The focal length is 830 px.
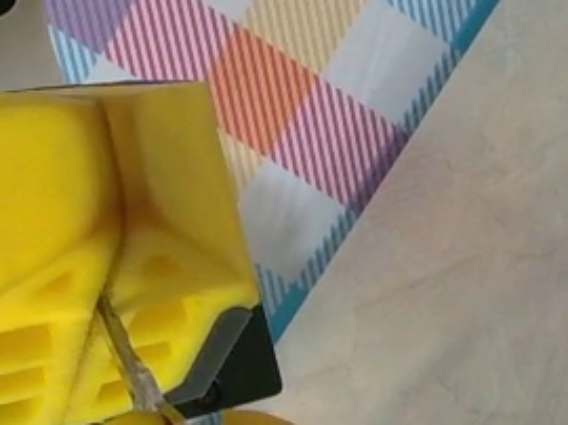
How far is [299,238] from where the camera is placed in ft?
2.57

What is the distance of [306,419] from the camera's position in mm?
604

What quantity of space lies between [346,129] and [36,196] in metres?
0.69

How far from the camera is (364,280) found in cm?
63.8

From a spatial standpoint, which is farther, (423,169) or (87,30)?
(87,30)

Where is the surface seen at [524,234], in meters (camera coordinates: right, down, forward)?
(0.135, 0.012, 0.491)

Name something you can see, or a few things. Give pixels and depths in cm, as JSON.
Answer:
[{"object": "key", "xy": [131, 360], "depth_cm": 10.4}]

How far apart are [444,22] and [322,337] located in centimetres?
31.5

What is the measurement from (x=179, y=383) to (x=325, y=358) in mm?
505

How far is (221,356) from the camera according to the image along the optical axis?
126mm

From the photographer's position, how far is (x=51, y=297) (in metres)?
0.09

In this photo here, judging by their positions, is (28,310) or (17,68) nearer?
(28,310)

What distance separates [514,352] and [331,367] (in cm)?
18.9

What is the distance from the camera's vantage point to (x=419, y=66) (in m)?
0.77

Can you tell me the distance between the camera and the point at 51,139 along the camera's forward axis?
8.9 cm

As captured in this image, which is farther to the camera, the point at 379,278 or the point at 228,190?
the point at 379,278

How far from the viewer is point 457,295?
20.48 inches

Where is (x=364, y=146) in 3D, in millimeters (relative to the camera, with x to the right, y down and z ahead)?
(73, -62, 775)
